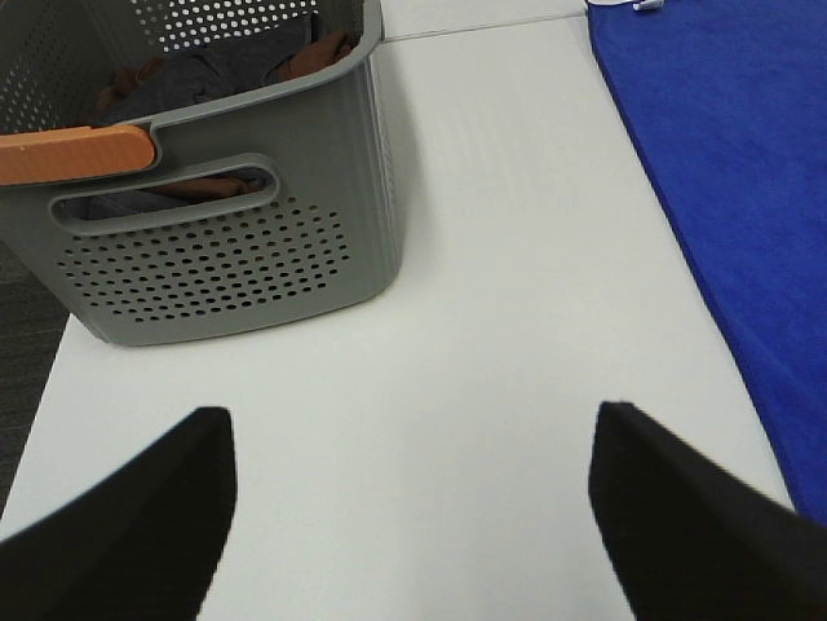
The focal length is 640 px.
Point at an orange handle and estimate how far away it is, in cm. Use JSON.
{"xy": [70, 153], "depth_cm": 30.6}
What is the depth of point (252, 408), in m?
0.418
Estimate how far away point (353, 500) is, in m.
0.372
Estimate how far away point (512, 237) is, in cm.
49.2
